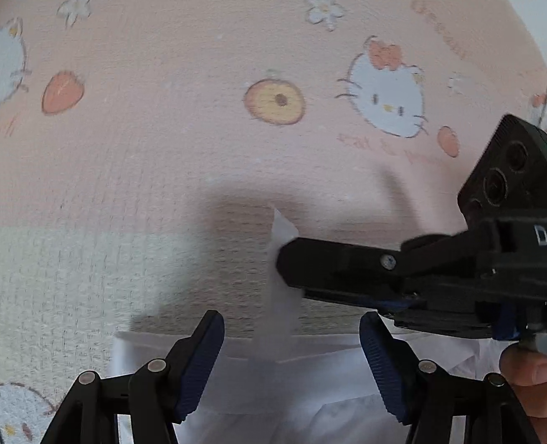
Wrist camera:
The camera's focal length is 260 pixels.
Determine the distance from point (183, 378) to point (427, 231). (Unit: m) A rough figure will do. Number only.
Answer: 0.27
Checking: how far is point (153, 141) from my camera right now, in m? A rough figure will do. Number only.
Answer: 0.21
farther from camera: the white soft garment at (295, 400) than point (468, 420)? Answer yes or no.
Answer: Yes.
Give the 3D distance separating the white soft garment at (295, 400) and point (468, 420). (Unit: m) A rough figure will do. Number only.
Answer: 0.11
What's the distance from my viewpoint to point (441, 62), in m? A rough figure will do. Number only.
Answer: 0.29
which is nearer, point (427, 231) or point (183, 378)
Answer: point (183, 378)
Tell me how far into the scene point (401, 394) sits, measured from the camera. (Unit: m) A rough figure will do. Number only.
Answer: 0.06
